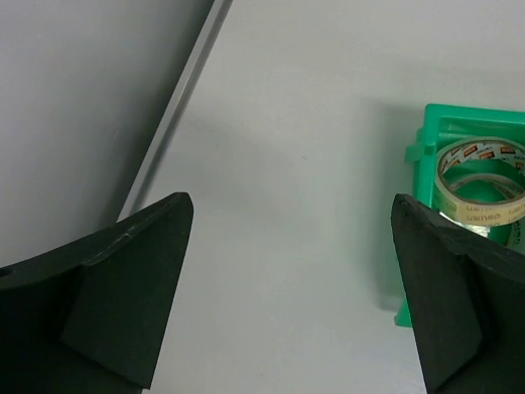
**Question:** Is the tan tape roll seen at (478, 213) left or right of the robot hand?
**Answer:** right

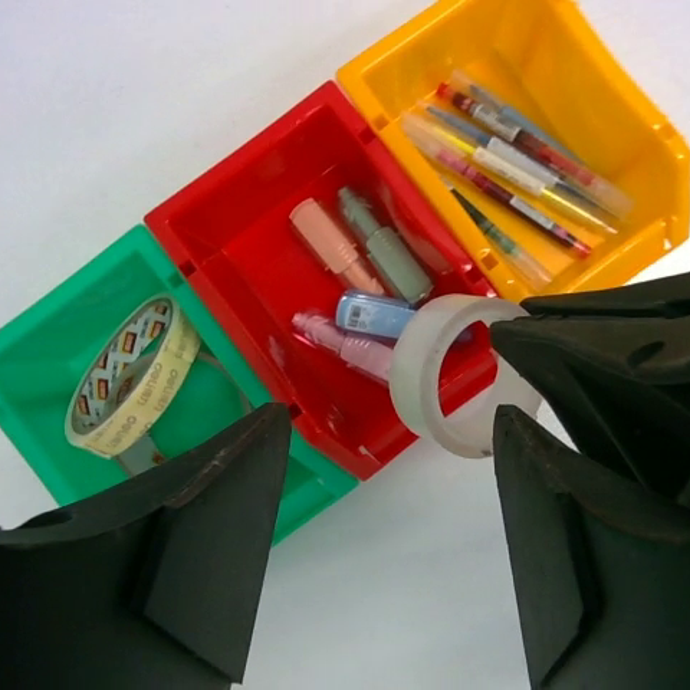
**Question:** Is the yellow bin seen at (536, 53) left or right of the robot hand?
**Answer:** right

